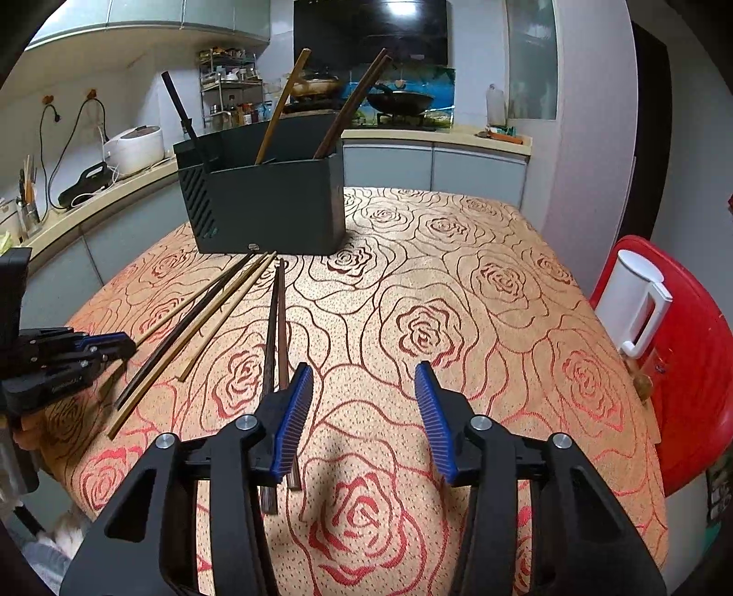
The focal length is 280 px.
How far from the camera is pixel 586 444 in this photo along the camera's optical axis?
4.90 inches

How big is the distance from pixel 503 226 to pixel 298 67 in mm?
369

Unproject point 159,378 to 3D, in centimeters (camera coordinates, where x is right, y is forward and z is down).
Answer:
(-16.6, 17.8, 6.3)

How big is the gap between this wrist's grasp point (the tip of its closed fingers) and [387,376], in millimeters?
62

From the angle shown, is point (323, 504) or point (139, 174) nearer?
point (323, 504)

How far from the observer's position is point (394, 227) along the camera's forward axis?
38.7 cm

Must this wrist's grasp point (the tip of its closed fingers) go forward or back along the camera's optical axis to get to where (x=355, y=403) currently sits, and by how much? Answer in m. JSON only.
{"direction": "forward", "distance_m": 0.041}

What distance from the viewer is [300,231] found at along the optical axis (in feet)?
1.02

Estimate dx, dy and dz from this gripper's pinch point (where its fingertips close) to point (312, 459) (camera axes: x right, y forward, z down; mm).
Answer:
(-30, 10, 52)

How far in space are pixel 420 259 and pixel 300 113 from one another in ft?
3.84

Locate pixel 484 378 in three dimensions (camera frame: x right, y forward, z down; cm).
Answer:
(8.5, 18.1, 5.4)

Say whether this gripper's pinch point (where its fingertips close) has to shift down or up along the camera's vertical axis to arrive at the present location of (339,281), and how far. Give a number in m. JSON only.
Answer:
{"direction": "up", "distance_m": 0.056}

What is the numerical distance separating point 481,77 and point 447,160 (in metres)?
0.76

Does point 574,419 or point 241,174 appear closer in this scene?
point 574,419

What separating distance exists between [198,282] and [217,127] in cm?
138.6

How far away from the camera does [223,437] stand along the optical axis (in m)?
0.07

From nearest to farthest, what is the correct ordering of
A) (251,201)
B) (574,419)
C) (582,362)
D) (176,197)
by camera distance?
(574,419) < (582,362) < (251,201) < (176,197)

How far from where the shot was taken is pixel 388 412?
16.4cm

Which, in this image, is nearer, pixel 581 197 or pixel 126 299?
pixel 126 299

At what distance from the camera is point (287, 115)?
1.09m

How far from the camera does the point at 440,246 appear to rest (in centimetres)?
34.1

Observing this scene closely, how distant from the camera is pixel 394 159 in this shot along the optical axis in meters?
1.01

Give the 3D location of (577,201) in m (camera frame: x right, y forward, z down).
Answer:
(0.675, 0.664, -0.315)

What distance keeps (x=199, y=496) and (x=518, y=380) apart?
0.22 m

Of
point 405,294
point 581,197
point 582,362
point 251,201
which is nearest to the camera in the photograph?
point 582,362

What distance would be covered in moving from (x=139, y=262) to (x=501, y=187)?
116.5 centimetres

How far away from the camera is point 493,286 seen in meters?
0.27
